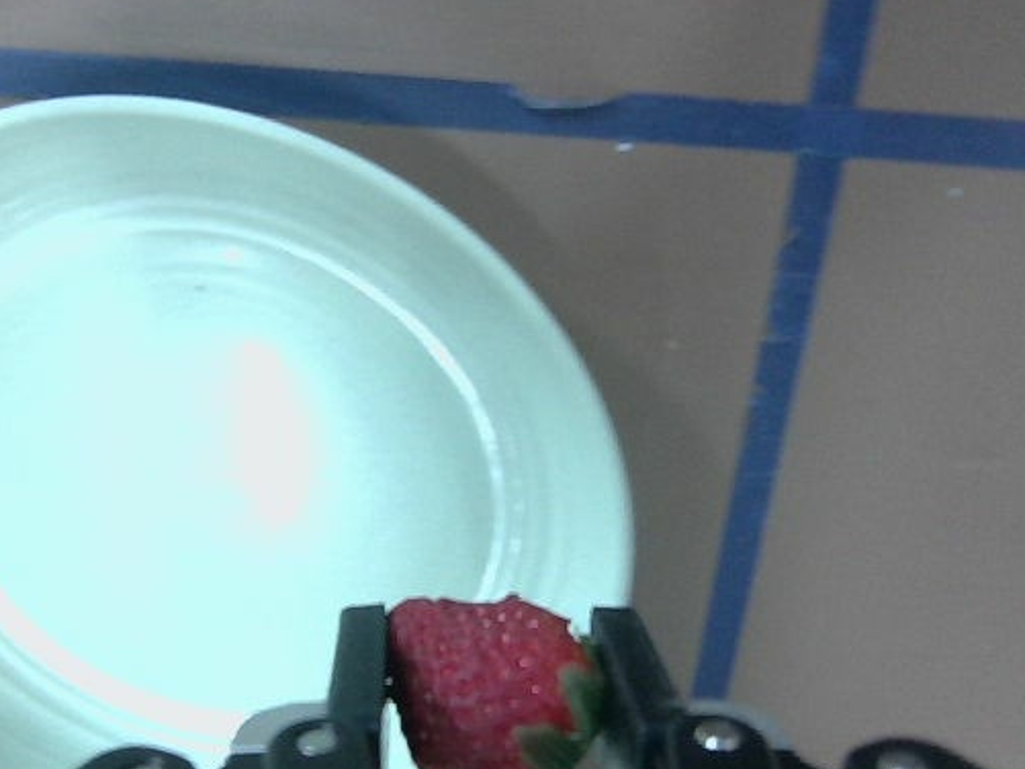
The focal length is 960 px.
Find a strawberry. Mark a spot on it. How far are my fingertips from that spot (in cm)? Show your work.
Where the fingertips would meet: at (492, 663), depth ~ 15.9 cm
Strawberry: at (496, 688), depth ~ 13.9 cm
Forward = object depth - fingertip depth = 13.9 - 15.9 = -2.0 cm
Right of the fingertips ~ -0.1 cm
Down from the fingertips ~ -0.1 cm
Distance = sqrt(forward**2 + right**2 + down**2) = sqrt((-2.0)**2 + (-0.1)**2 + (-0.1)**2) = 2.0 cm
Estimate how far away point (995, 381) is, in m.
0.21
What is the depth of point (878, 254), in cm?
20.4
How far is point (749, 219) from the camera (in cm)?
20.3
